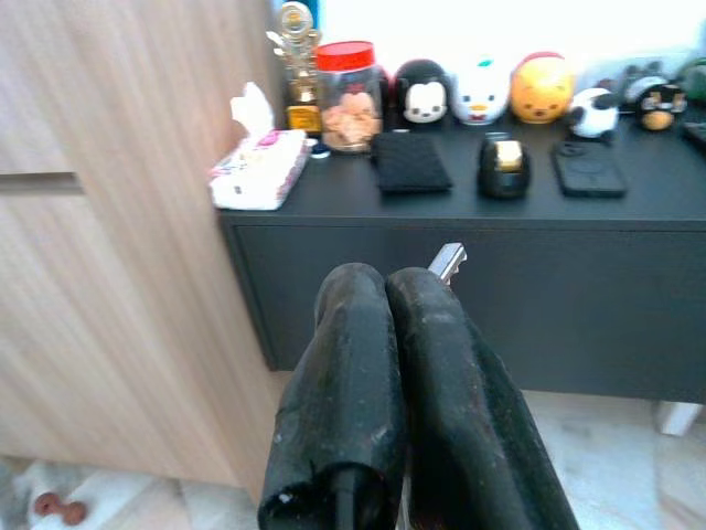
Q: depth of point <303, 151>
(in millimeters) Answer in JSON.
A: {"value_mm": 738}
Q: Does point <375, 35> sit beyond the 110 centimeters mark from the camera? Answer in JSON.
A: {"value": false}
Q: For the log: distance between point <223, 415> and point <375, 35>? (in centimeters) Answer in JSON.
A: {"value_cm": 73.9}
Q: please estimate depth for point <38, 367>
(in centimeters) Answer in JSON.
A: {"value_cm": 67.7}
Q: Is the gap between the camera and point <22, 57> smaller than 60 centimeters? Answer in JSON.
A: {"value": true}
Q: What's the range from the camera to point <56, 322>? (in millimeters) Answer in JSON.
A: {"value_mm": 593}
